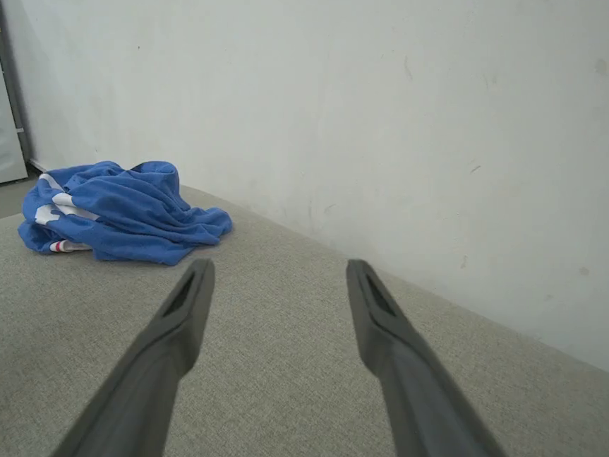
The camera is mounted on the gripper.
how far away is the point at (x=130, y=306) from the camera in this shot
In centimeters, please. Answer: About 29.9cm.
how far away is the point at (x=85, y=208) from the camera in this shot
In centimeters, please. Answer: About 33.8cm.
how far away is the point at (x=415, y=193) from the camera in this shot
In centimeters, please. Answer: About 50.3cm.
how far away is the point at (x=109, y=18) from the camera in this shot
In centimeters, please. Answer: About 80.0cm.
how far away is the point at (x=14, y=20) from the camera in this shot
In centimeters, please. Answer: About 115.7cm.
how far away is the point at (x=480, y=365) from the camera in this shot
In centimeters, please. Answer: About 30.4cm.
